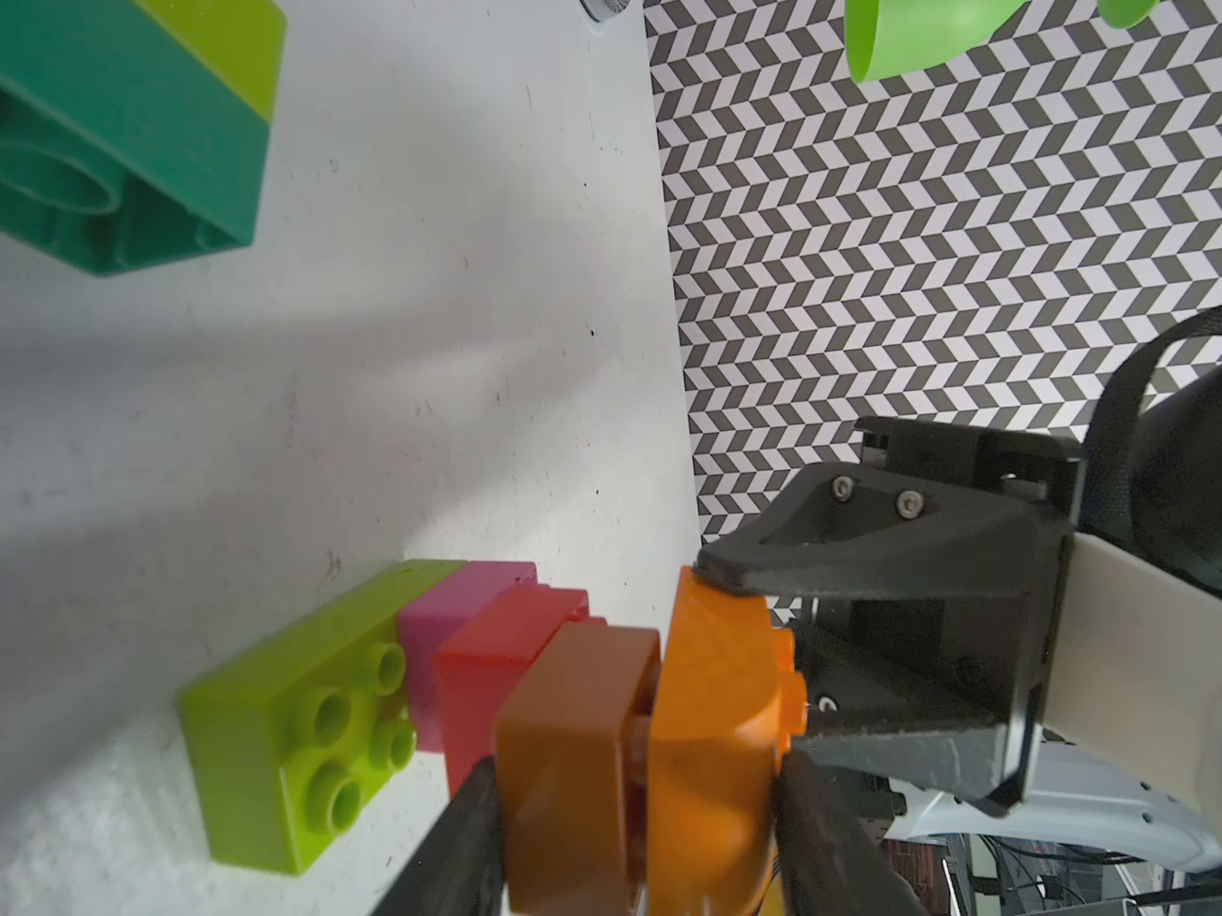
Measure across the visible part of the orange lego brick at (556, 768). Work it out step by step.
Actual span ≈ 2.0 cm
Opposite edges: (497, 764), (644, 776)
Apparent span = sqrt((644 - 497)^2 + (776 - 764)^2) = 147 px
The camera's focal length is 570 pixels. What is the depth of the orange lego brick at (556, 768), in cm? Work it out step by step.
Distance from the camera = focal length * actual span / apparent span = 570 * 2.0 / 147 = 7.8 cm
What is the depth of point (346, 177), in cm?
14.5
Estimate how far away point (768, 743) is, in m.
0.078
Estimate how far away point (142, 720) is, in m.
0.092
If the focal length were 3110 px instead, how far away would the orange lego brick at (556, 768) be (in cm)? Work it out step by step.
Distance from the camera = focal length * actual span / apparent span = 3110 * 2.0 / 147 = 42.3 cm
